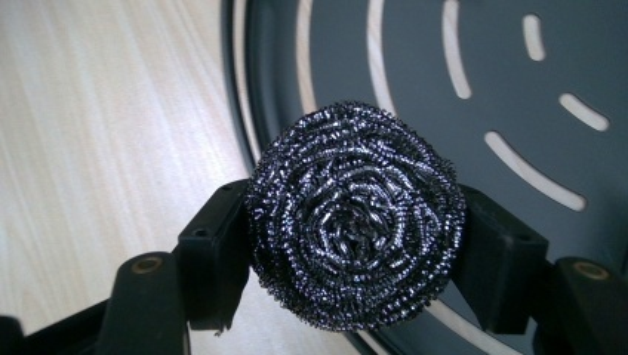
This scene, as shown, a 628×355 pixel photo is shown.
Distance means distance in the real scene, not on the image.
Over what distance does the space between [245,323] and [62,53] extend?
0.20 meters

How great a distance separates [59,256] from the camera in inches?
7.54

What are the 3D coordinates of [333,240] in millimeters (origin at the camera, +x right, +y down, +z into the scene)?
(4, 13, 64)

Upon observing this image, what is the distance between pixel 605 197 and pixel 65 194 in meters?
0.29

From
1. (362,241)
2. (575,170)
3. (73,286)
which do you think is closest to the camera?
(362,241)

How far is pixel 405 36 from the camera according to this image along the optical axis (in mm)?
174

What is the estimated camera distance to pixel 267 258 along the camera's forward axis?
69 mm

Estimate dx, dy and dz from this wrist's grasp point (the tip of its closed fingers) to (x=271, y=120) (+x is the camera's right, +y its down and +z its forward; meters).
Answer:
(-0.032, -0.038, 0.065)

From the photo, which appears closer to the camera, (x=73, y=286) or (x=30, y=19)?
(x=73, y=286)

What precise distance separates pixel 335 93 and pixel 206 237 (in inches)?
5.13

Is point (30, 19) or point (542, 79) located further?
point (30, 19)

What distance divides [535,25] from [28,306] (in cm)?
32.5

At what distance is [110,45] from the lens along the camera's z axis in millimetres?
201

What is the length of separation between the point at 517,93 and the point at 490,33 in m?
0.04

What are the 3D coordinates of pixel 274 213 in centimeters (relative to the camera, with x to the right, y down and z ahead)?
(-0.8, 0.8, 6.7)

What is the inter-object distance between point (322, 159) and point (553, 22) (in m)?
0.17

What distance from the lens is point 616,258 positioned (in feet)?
0.49

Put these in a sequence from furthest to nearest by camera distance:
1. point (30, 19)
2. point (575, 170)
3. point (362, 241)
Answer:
point (30, 19), point (575, 170), point (362, 241)

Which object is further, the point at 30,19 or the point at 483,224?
the point at 30,19

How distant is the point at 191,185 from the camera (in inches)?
7.27

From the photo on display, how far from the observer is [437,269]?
64 millimetres

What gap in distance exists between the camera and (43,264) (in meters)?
0.19

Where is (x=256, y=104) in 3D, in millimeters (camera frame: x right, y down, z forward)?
(-32, -41, 180)

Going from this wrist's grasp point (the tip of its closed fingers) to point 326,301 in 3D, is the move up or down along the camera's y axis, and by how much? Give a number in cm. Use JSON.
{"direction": "down", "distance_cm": 1.8}

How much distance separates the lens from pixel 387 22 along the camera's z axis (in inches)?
6.93

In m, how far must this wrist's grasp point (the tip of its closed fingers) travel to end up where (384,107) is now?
0.08

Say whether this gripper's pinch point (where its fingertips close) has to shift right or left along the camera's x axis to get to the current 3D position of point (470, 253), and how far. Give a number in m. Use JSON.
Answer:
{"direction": "right", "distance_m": 0.029}
